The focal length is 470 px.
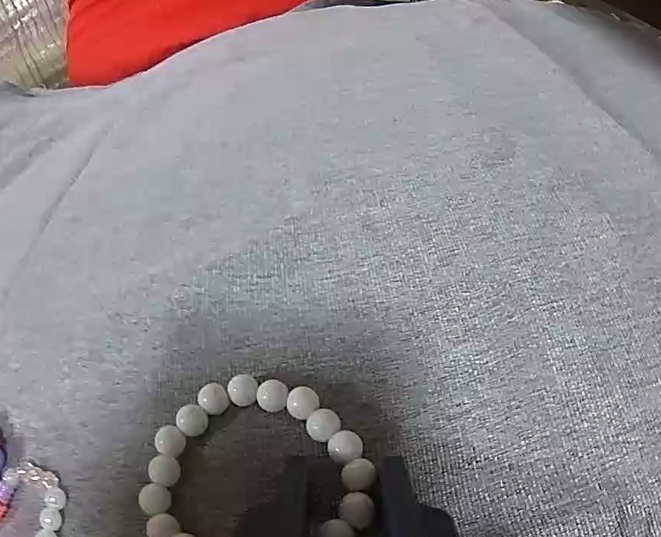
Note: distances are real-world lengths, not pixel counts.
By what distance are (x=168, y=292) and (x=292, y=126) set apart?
12.3 cm

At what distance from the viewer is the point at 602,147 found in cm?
18.7

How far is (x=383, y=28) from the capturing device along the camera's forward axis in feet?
1.179

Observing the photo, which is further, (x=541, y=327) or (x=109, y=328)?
(x=109, y=328)

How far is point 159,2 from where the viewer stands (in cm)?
55.6

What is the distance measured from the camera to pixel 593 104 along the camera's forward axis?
0.700ft

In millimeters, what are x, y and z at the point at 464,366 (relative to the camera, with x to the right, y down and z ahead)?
(39, 28, 130)

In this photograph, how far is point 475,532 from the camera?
9.7 centimetres

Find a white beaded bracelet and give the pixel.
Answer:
(248,467)

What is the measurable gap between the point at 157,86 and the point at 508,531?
0.431 metres

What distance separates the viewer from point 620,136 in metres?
0.191

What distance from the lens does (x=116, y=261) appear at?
0.203 m

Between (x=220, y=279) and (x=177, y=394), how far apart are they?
5.0 centimetres

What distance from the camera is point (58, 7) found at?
68.9cm

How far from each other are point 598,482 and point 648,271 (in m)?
0.081

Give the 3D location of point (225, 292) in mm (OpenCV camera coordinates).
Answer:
(-39, 8, 171)

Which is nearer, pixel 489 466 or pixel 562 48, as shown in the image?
pixel 489 466
